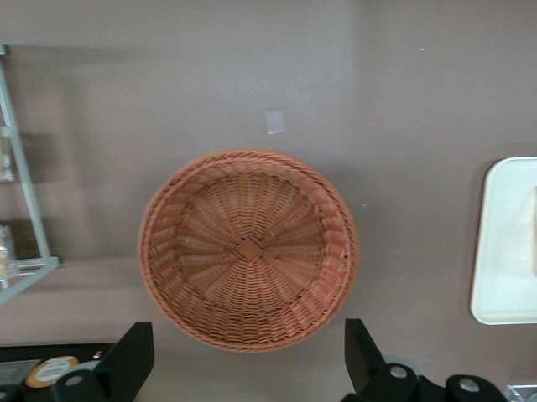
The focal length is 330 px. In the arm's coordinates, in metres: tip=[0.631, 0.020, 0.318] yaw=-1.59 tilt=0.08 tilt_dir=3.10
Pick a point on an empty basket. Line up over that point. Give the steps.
Empty basket: pixel (160, 276)
Going straight down, the gripper lands at: (261, 189)
Gap right in the image ≈ -0.145 m
Gap up in the image ≈ -0.117 m
Image right, in the arm's axes = (cos(yaw), sin(yaw)) = (cos(-1.59), sin(-1.59)) = (-0.019, -1.000)
Image up, in the arm's axes = (-sin(yaw), cos(yaw)) = (1.000, -0.019)
Move = gap right × image right + gap up × image up = -0.145 × (-0.019, -1.000) + (-0.117) × (1.000, -0.019) = (-0.114, 0.147) m
New position = tip + move = (0.631, 0.020) + (-0.114, 0.147) = (0.517, 0.167) m
Distance to move = √((-0.114)² + 0.147²) = 0.186 m
Lined up already (within 0.02 m)? 0.186 ≥ 0.02, so no
